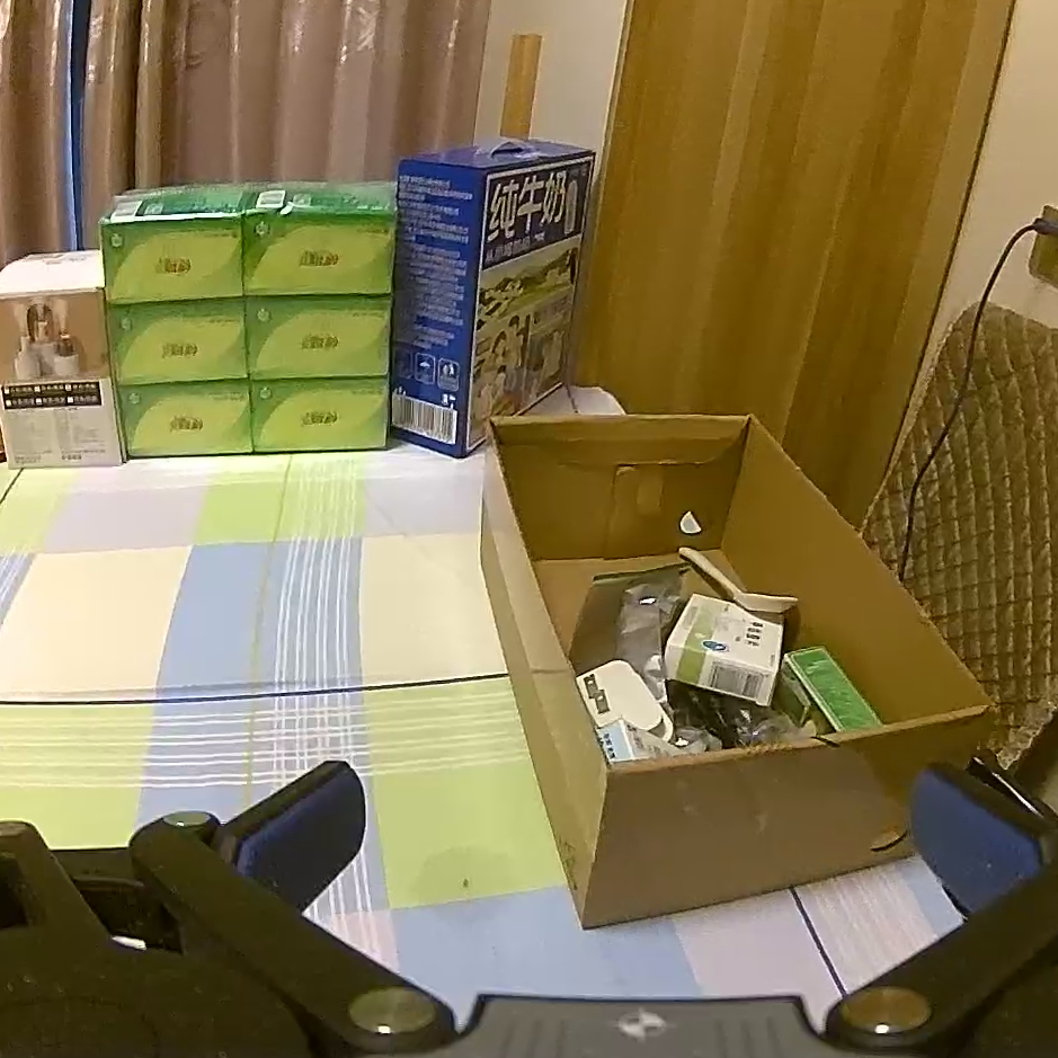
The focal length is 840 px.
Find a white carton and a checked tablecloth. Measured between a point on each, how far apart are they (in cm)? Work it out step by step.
White carton: pixel (726, 650), depth ≈ 52.6 cm
Checked tablecloth: pixel (95, 616), depth ≈ 53.1 cm
Offset in the image plane ≈ 46.0 cm
Depth offset = 53.1 - 52.6 = 0.5 cm
Distance = sqrt(offset in the image plane^2 + depth offset^2) = sqrt(46.0^2 + 0.5^2) = 46.0 cm
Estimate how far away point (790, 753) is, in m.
0.367
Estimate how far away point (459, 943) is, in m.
0.392
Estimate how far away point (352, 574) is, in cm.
62.5
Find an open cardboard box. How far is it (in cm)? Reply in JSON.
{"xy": [726, 819], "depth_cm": 38.5}
